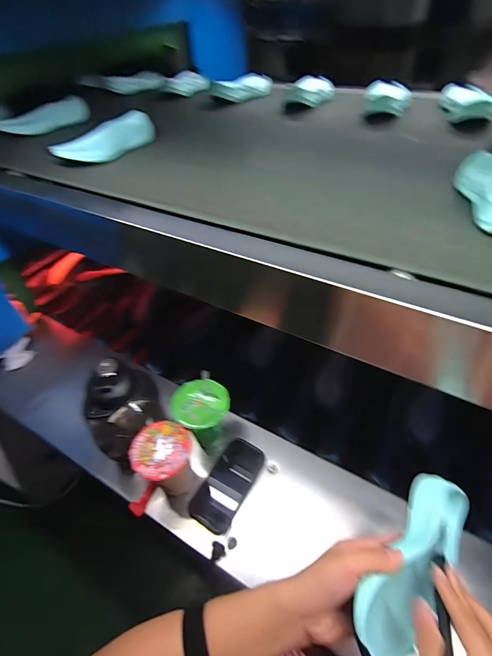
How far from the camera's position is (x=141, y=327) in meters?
0.96

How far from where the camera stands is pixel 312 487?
60.2 centimetres

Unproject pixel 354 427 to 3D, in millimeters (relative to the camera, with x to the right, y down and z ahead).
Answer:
(229, 209, 692)

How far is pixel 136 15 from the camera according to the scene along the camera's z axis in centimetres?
92.4

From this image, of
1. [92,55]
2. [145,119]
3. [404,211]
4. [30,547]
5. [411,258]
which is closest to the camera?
[411,258]

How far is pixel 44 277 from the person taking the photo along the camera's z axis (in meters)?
1.18

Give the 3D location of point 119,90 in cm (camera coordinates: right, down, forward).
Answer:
(-39.1, -73.0, 101.0)

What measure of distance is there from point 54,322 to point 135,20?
35.05 inches

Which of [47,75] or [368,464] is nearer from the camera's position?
[368,464]

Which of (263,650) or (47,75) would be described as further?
(47,75)

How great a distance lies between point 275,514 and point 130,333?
0.64 m

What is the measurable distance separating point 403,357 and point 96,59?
111.9 cm

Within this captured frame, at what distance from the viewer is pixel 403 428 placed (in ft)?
2.26

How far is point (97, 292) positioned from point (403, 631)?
3.422ft

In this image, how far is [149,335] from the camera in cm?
94.7

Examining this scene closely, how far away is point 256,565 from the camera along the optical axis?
53.7 centimetres

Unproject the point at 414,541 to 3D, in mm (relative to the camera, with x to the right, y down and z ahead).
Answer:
(168, 214, 328)

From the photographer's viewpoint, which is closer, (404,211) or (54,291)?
(404,211)

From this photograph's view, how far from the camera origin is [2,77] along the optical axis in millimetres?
754

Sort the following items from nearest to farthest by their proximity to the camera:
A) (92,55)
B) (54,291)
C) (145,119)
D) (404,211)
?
(404,211) → (145,119) → (92,55) → (54,291)

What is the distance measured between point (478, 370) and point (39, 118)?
3.383 feet

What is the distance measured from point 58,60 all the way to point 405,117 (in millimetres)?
878

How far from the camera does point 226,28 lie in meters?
1.09
